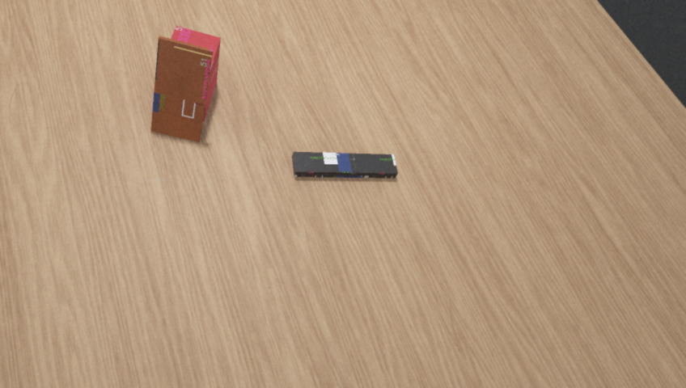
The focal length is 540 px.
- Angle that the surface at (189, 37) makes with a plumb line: 90 deg
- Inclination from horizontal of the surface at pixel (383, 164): 0 deg
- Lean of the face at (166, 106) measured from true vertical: 21 deg
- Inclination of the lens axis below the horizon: 55 deg
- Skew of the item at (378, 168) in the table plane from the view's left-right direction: 9 deg
